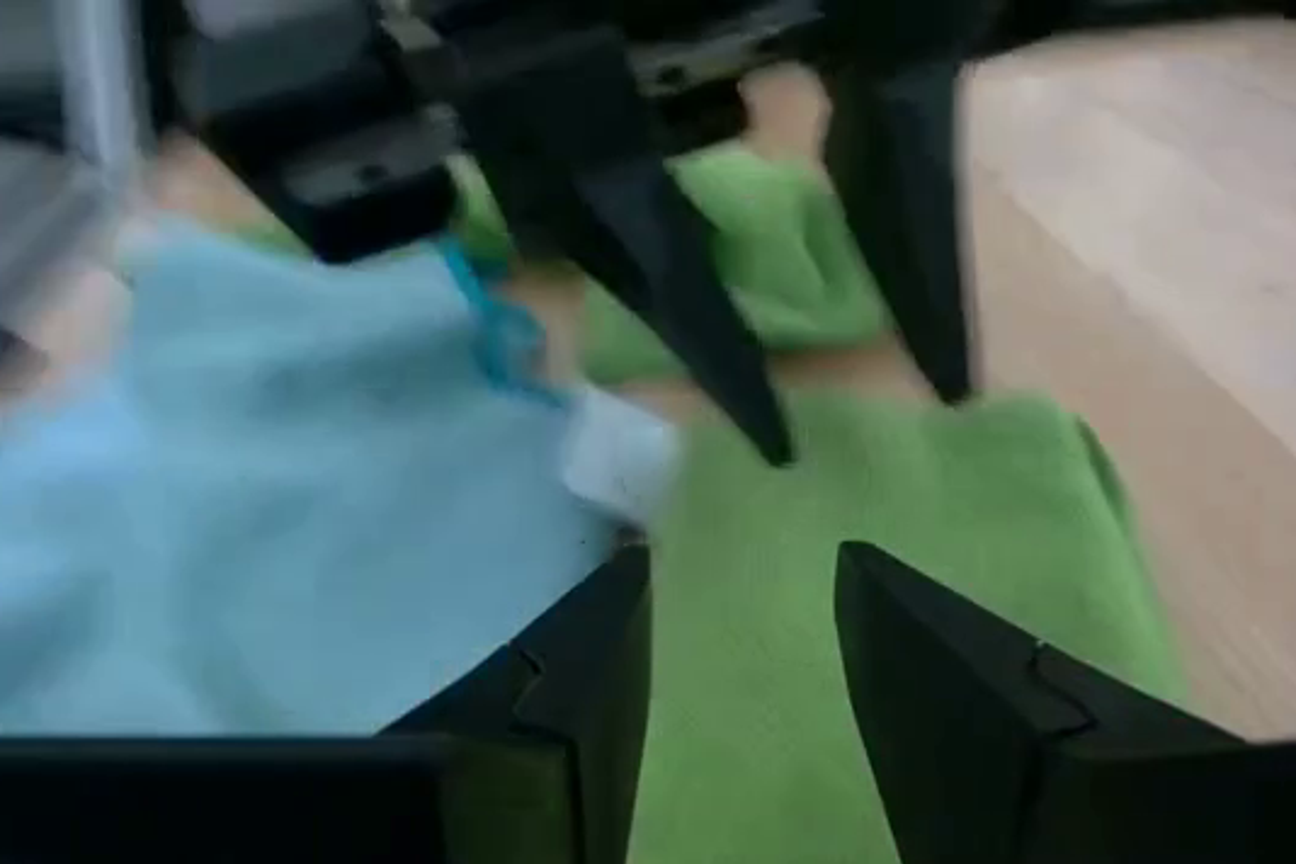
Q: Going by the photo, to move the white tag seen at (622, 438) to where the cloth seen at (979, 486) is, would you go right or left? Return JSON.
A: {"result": "right"}
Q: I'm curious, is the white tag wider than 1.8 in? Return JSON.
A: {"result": false}
